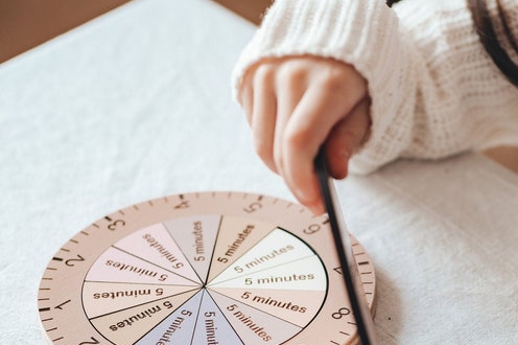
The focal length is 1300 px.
[INFO] pixel (306, 86) z distance from camera: 30.1 inches
[INFO] Distance (the pastel color wheel at (202, 302), pixel (512, 240)): 7.8 inches
[INFO] depth at the pastel color wheel at (202, 302): 28.5 inches
